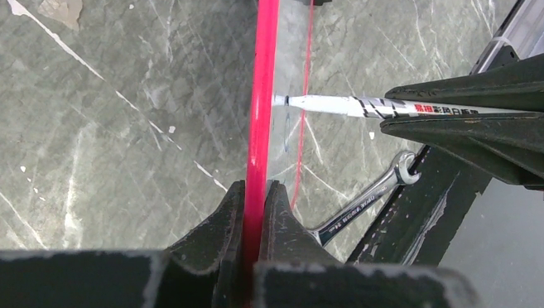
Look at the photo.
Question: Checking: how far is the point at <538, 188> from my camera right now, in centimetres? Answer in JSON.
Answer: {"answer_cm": 17.6}

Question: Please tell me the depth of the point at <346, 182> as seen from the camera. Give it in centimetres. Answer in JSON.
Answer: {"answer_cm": 43.2}

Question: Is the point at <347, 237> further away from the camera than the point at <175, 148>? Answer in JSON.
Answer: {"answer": true}

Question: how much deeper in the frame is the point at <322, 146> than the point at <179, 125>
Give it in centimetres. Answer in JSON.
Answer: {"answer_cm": 6.9}

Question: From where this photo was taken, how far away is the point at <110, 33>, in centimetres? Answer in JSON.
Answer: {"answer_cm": 32.4}

